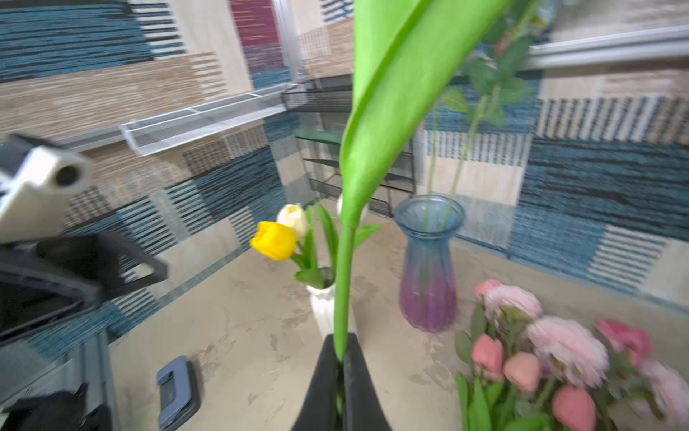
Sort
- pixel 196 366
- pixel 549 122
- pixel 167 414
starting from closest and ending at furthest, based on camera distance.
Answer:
pixel 167 414 → pixel 549 122 → pixel 196 366

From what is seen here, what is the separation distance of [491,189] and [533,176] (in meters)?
0.08

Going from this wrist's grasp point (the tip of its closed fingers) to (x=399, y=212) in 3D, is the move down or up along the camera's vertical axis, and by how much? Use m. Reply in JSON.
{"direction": "up", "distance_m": 0.053}

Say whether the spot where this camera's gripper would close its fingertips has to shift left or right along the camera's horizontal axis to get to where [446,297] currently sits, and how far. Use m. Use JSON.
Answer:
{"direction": "right", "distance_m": 0.181}

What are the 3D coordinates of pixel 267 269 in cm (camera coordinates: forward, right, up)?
(67.8, -20.5, -14.7)

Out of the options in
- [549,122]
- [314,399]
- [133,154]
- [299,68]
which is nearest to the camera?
[314,399]

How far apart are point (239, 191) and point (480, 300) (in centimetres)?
70.1

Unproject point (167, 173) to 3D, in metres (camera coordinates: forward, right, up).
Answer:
(0.622, -0.444, 0.096)

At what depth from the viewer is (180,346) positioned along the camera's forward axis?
525 millimetres

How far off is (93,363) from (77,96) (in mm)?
526

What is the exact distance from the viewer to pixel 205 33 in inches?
23.84

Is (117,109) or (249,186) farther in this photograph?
(249,186)

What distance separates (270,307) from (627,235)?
71.2 cm

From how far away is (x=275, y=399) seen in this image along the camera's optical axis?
407 mm

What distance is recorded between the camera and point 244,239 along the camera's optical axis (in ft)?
2.68

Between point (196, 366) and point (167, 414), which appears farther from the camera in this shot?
point (196, 366)

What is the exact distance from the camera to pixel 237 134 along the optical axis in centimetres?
71.9

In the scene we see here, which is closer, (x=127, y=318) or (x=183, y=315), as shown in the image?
(x=183, y=315)

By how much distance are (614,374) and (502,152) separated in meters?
0.37

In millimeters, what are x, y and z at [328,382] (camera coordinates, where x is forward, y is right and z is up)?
(70, -4, -46)

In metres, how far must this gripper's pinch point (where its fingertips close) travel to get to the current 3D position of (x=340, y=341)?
0.02

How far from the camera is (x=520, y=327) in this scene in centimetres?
37.2

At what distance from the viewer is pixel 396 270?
586mm

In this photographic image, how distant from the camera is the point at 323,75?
0.73 m

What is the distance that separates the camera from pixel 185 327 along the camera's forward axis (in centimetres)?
56.4

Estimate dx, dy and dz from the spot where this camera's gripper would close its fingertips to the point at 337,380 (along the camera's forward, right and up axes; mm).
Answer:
(-23, -2, 4)

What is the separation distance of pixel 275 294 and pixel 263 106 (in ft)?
1.55
